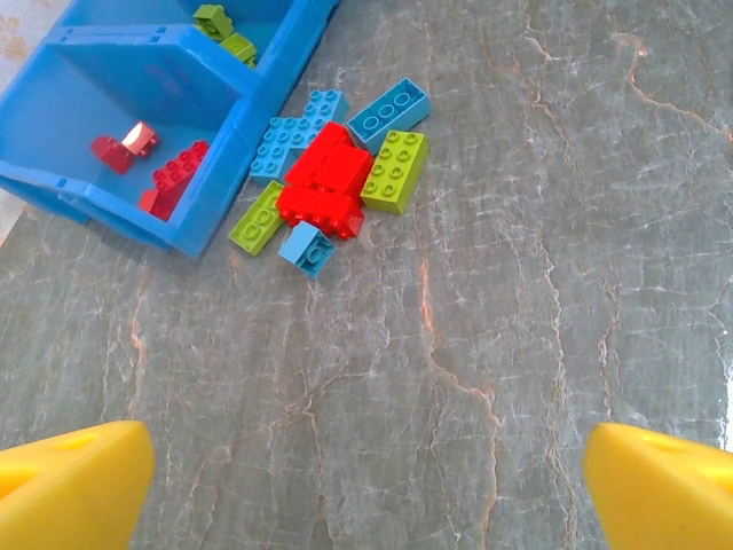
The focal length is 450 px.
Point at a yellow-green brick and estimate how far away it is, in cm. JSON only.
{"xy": [403, 154], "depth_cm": 35.0}
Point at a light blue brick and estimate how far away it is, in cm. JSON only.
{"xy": [403, 108], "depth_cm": 36.7}
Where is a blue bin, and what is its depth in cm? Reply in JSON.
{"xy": [118, 63], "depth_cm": 41.7}
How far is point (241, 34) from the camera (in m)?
0.524
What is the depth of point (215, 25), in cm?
50.8
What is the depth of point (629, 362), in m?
0.259
